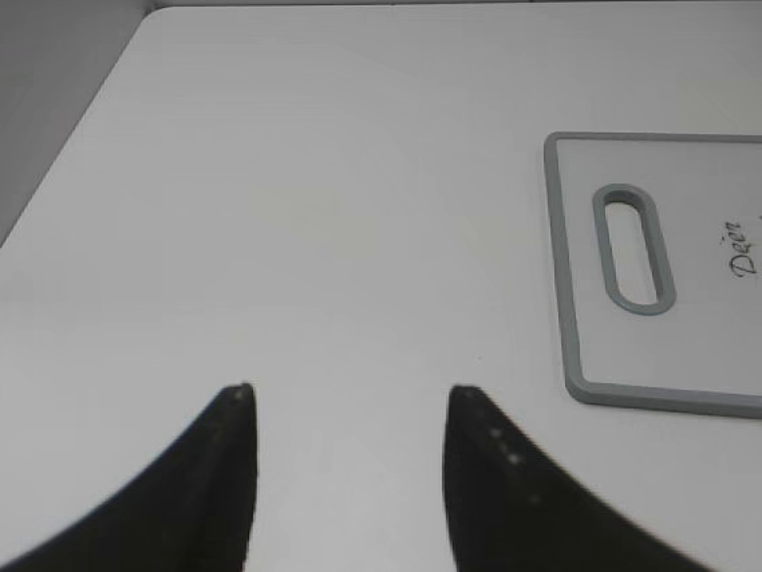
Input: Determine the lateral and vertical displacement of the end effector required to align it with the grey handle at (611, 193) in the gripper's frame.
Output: Right: 187 mm, down: 45 mm.
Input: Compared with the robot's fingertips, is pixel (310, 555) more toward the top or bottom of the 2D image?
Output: Bottom.
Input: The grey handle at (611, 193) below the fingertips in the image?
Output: No.
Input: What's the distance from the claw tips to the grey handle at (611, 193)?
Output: Around 396 mm.
